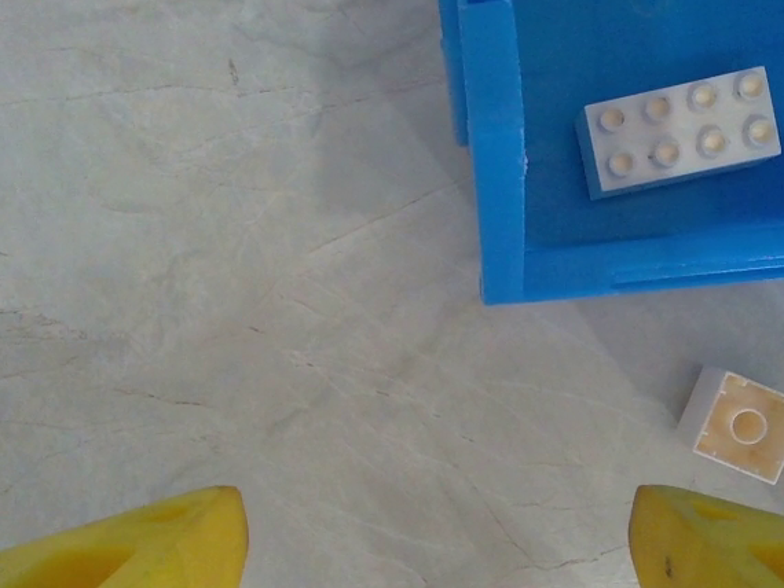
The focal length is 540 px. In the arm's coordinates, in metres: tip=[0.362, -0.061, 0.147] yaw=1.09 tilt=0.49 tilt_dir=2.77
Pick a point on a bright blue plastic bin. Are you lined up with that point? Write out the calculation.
Bright blue plastic bin: pixel (537, 50)
Going straight down, the gripper lands at: (451, 408)
Error right in the picture ≈ 0.035 m
Error up in the picture ≈ 0.141 m
Picture right, in the arm's axes = (cos(yaw), sin(yaw)) = (cos(1.09), sin(1.09)) = (0.462, 0.887)
Picture up, in the arm's axes = (-sin(yaw), cos(yaw)) = (-0.887, 0.462)
Move = error right · picture right + error up · picture up = 0.035 · (0.462, 0.887) + 0.141 · (-0.887, 0.462) = (-0.109, 0.096) m
Target = tip + move = (0.362, -0.061) + (-0.109, 0.096) = (0.253, 0.035) m
Distance to move = √((-0.109)² + 0.096²) = 0.145 m
Lined up (within 0.02 m)? 0.145 ≥ 0.02, so no
